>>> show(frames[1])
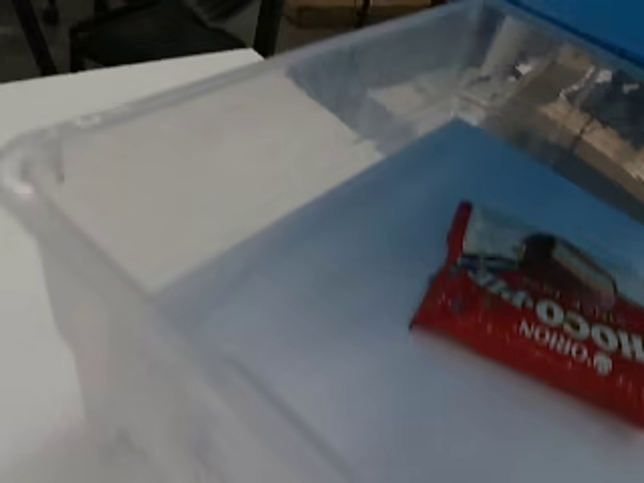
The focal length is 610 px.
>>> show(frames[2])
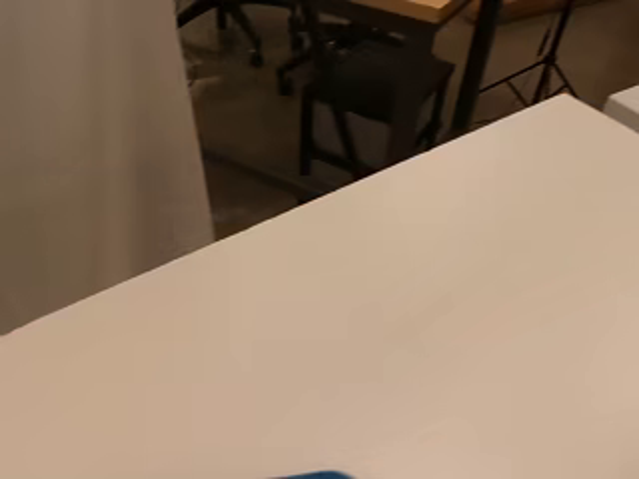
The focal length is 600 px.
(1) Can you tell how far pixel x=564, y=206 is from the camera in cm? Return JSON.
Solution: {"answer_cm": 57.4}
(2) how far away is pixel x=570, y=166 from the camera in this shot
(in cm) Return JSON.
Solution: {"answer_cm": 62.0}
